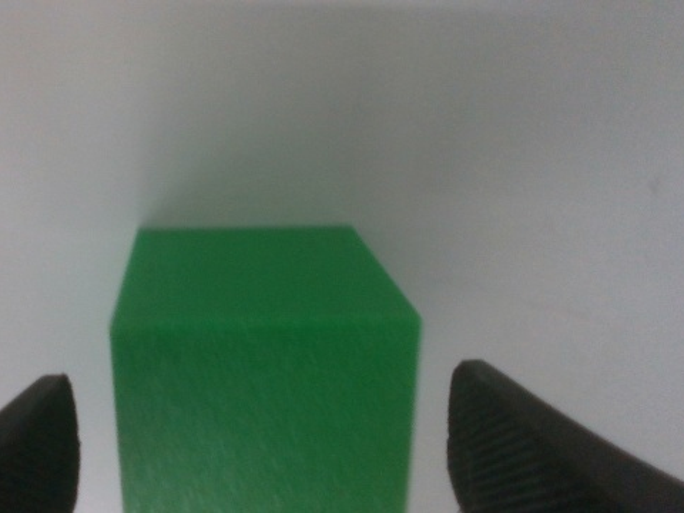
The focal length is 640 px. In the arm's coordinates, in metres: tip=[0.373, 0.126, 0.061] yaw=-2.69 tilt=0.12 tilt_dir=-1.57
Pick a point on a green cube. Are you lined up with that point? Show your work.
Green cube: at (265, 322)
Going straight down, the gripper lands at: (275, 414)
Error right in the image ≈ -0.003 m
Error up in the image ≈ 0.025 m
Image right, in the arm's axes = (cos(yaw), sin(yaw)) = (cos(-2.69), sin(-2.69)) = (-0.900, -0.436)
Image up, in the arm's axes = (-sin(yaw), cos(yaw)) = (0.436, -0.900)
Move = error right · image right + error up · image up = -0.003 · (-0.900, -0.436) + 0.025 · (0.436, -0.900) = (0.014, -0.021) m
Goal = tip + move = (0.373, 0.126) + (0.014, -0.021) = (0.387, 0.105) m
Length of the move = √(0.014² + (-0.021)²) = 0.025 m
Lined up (within 0.02 m)? 0.025 ≥ 0.02, so no
